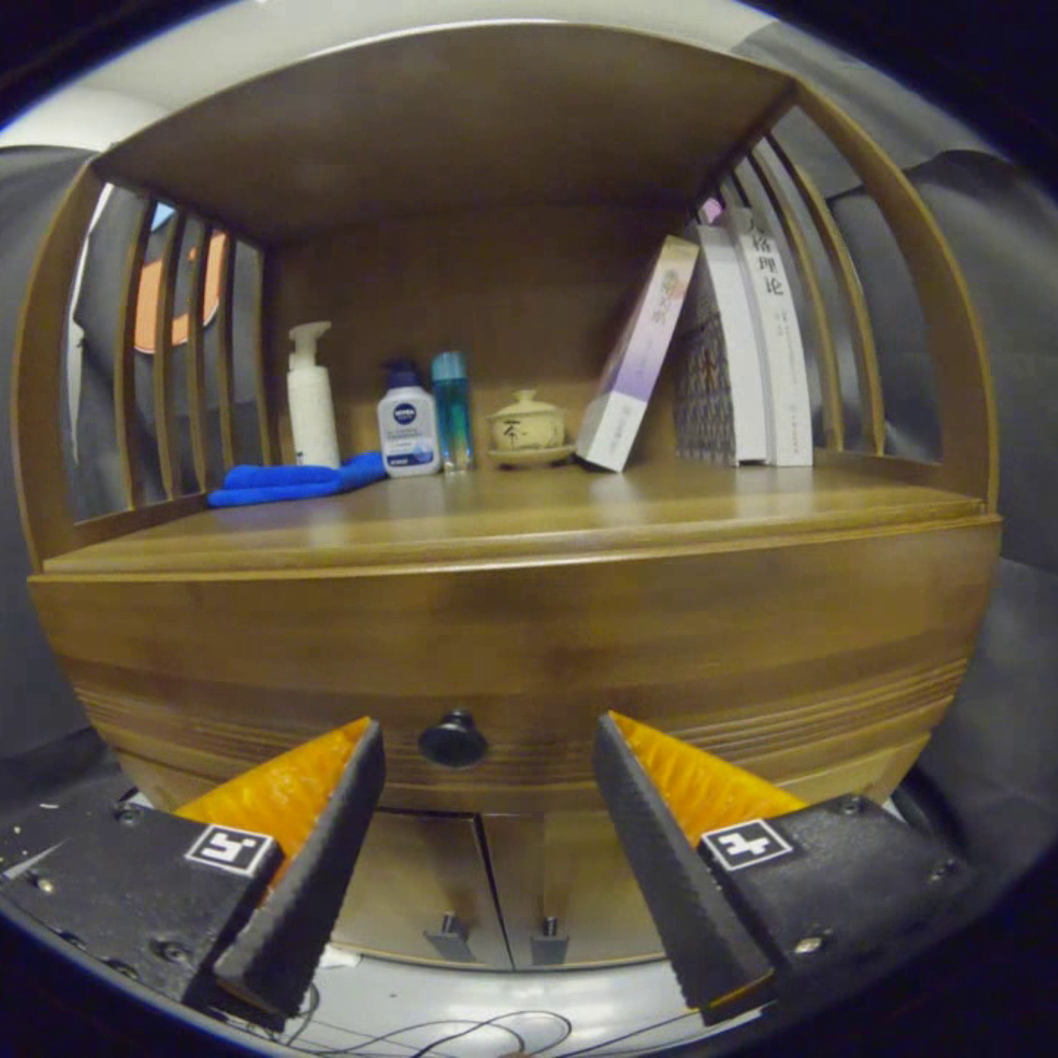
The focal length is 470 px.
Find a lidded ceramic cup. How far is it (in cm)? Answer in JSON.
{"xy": [528, 426], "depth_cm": 41.4}
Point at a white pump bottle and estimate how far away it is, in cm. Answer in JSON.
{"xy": [312, 397], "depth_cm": 43.1}
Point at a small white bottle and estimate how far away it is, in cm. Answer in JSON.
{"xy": [409, 422], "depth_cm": 46.2}
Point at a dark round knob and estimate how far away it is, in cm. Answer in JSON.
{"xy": [453, 738], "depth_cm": 15.1}
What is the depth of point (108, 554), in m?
0.21
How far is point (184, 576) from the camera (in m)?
0.17
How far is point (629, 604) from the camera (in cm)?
15.3
